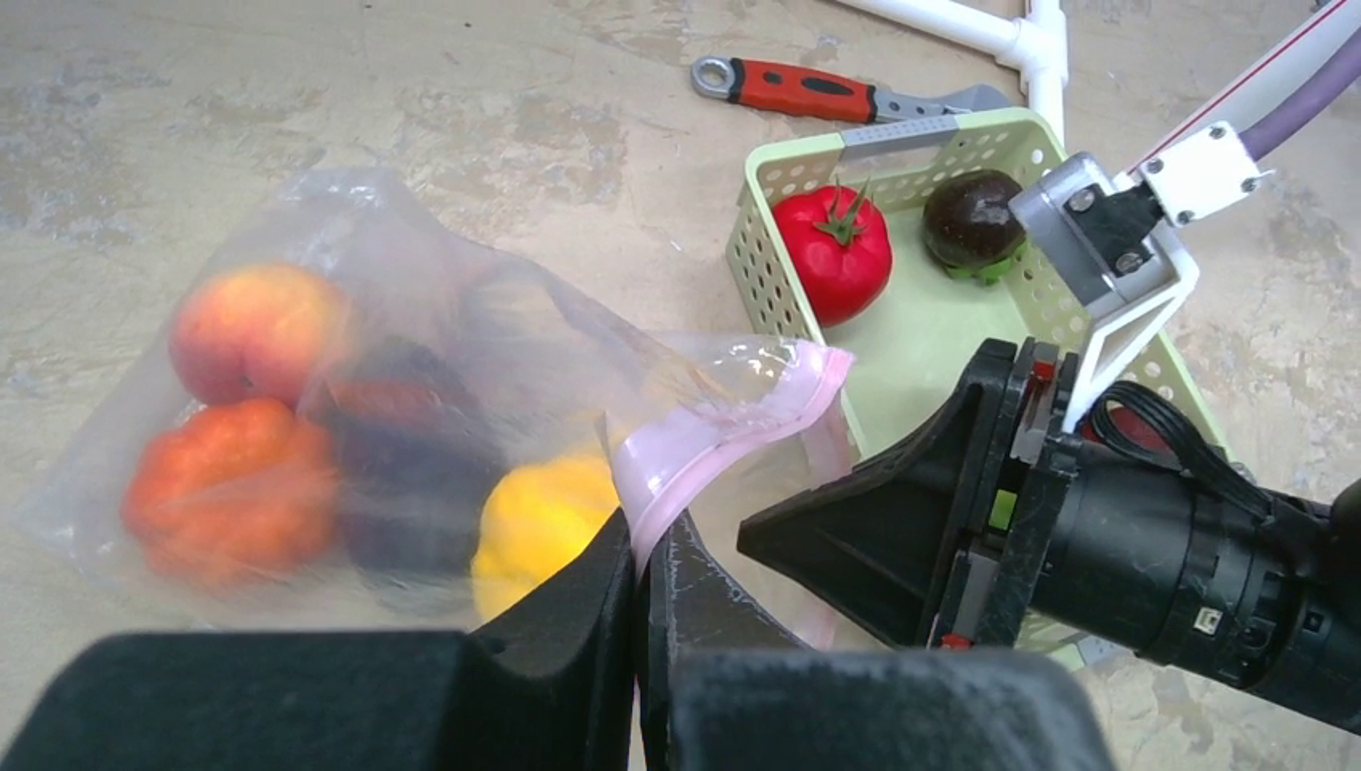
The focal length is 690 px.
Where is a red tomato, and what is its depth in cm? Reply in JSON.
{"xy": [835, 251], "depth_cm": 37.5}
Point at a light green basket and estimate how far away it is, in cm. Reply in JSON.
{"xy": [931, 346], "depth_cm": 45.0}
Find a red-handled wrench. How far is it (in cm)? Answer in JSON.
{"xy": [803, 93], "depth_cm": 48.1}
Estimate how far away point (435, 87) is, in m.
0.437
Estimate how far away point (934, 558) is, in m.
0.221
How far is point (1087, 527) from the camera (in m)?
0.189
